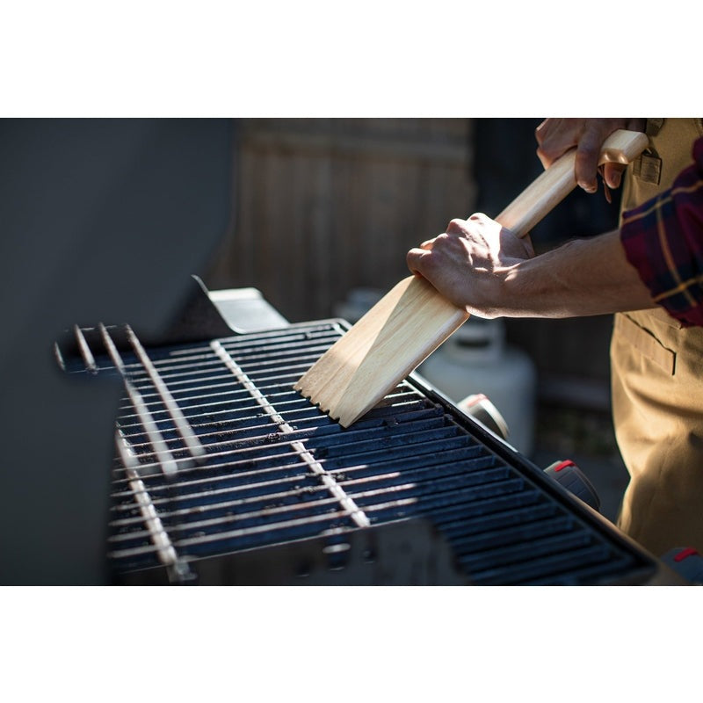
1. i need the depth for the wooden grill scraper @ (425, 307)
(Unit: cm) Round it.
122 centimetres
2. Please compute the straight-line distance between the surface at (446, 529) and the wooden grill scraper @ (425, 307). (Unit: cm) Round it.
28 centimetres
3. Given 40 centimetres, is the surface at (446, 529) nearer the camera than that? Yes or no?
no
